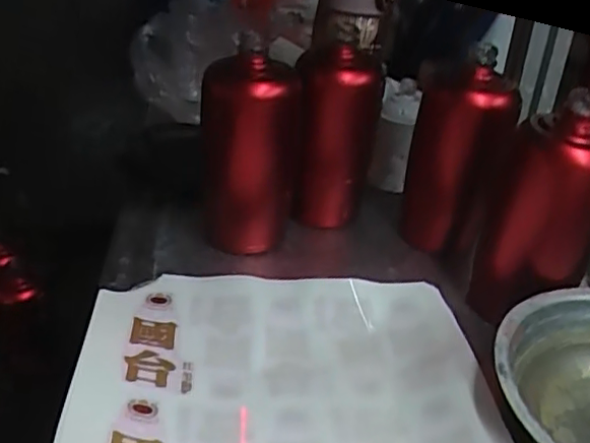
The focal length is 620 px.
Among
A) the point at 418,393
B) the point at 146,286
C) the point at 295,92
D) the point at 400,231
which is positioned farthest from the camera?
the point at 400,231

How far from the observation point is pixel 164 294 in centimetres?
47.2

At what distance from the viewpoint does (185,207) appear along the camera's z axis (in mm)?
668

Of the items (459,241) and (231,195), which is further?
(231,195)

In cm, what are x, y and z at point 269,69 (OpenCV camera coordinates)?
(-2.0, -12.2, 49.6)

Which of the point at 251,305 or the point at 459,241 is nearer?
the point at 251,305

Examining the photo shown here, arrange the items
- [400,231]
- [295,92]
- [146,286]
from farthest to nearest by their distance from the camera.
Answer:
[400,231] → [295,92] → [146,286]

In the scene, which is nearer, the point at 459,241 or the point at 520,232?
the point at 520,232

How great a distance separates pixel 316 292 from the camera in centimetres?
48.4

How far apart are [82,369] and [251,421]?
0.111 meters

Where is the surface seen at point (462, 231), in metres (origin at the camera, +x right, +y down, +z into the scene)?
(0.154, 0.009, 0.566)

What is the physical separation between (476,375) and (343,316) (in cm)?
10.9

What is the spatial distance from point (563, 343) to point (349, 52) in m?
0.300

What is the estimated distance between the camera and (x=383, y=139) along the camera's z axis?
25.17 inches

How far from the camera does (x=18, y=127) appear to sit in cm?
85.2

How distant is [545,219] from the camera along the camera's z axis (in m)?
0.464

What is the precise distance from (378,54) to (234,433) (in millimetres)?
394

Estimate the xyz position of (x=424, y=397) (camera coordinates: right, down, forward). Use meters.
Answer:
(0.089, 0.121, 0.422)

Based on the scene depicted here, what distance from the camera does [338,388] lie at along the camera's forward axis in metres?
0.426

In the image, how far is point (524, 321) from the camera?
43.1 cm

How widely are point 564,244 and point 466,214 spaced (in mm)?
106

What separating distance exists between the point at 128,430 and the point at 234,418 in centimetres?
6.7

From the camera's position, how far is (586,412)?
41.8cm
